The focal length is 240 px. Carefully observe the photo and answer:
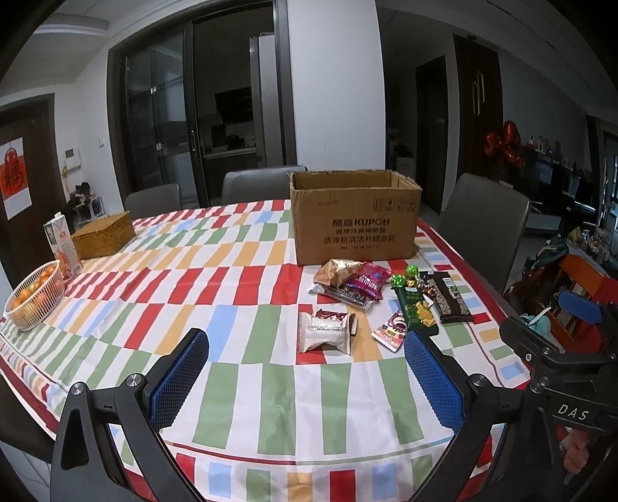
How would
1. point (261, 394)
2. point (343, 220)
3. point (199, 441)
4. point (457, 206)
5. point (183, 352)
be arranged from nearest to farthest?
point (183, 352) → point (199, 441) → point (261, 394) → point (343, 220) → point (457, 206)

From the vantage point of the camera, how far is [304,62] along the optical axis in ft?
3.612

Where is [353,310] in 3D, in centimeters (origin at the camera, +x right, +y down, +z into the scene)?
(7.0, 7.0, 34.2)

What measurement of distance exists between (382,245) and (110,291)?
599mm

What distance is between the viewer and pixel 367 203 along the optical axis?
383 mm

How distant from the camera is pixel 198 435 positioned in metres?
0.180

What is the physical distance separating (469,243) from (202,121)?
13.133ft

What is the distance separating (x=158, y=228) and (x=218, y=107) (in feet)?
11.112

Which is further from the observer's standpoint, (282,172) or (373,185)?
(282,172)

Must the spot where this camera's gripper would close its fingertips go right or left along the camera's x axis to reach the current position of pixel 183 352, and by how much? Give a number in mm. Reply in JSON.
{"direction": "left", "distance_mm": 50}

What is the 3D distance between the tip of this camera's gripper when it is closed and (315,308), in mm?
224

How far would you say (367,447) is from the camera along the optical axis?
170 mm

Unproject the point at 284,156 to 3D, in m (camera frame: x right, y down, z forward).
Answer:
(-0.144, -0.709, 1.478)

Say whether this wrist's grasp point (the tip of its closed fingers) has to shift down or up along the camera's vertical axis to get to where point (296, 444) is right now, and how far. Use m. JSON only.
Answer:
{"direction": "down", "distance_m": 0.139}

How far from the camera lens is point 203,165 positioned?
1599 mm

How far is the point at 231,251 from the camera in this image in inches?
20.61

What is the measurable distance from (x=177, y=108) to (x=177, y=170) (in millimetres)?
508

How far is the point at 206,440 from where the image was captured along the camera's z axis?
6.94 inches

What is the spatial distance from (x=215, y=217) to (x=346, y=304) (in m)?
0.570

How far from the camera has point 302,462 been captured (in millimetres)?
162

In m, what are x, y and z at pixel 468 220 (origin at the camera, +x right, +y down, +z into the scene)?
(0.625, -0.163, 0.749)

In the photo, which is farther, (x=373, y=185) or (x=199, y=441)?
(x=373, y=185)

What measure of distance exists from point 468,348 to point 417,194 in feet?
0.877

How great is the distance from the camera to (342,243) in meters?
0.427

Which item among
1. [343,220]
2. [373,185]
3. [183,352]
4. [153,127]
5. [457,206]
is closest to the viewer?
[183,352]

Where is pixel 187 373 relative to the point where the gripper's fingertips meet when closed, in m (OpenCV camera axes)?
(-0.049, 0.012, -0.048)

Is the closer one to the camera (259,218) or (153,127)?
(259,218)
